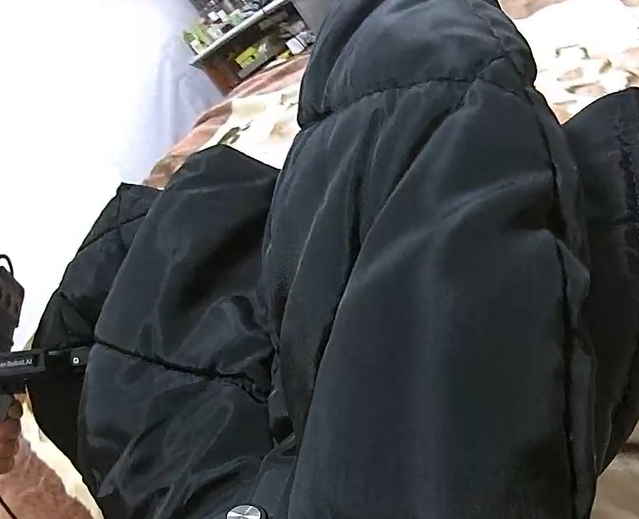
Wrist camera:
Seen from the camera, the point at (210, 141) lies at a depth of 44.5 in.
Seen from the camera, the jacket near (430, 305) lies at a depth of 2.5 in.
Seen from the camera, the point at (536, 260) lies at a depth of 2.5 in.
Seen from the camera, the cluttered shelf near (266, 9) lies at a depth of 68.0 in.
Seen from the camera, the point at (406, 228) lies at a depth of 2.9 in.
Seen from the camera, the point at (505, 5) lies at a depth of 31.8 in.
